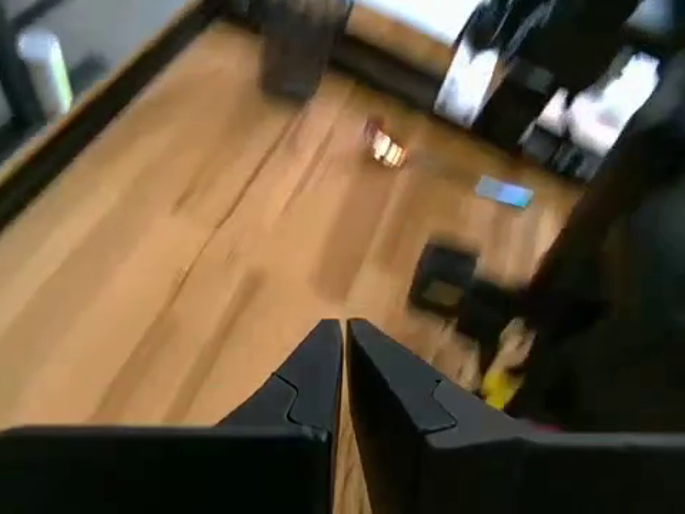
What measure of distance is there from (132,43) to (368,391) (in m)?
1.977

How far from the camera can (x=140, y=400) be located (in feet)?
1.025

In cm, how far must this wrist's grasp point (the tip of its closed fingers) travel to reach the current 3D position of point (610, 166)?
15.8

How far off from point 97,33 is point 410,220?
175.5cm

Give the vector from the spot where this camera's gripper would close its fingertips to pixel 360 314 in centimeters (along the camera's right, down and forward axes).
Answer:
(1.4, 2.9, 28.6)

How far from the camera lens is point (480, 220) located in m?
0.492

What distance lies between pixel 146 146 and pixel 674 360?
0.417 metres

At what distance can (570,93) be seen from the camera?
18.71 inches

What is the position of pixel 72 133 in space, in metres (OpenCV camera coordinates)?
(-0.245, -0.112, 0.398)

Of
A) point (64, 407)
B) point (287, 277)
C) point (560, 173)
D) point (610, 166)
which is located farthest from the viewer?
point (560, 173)

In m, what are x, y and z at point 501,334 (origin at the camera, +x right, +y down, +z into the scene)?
(0.097, 0.048, 0.292)

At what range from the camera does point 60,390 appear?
30.0 cm

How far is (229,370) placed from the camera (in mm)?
341

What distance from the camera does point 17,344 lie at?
12.05 inches

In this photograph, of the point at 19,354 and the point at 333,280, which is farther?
the point at 333,280

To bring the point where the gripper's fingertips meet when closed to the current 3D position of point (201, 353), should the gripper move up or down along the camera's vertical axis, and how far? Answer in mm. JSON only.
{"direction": "down", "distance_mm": 53}

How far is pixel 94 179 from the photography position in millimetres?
388

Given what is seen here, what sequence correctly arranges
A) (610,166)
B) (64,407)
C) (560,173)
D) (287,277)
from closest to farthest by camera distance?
1. (610,166)
2. (64,407)
3. (287,277)
4. (560,173)

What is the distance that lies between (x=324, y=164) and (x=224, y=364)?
22.9 centimetres

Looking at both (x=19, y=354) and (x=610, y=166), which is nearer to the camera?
(x=610, y=166)

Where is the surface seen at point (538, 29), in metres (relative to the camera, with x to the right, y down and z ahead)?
(0.176, -0.206, 0.434)

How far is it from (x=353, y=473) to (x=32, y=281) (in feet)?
0.907

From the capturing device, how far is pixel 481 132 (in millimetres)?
550

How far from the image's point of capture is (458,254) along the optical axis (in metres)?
0.276

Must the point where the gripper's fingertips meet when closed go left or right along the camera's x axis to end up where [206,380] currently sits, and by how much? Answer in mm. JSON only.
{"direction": "left", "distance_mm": 101}

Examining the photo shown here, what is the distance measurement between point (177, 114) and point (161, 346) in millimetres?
241
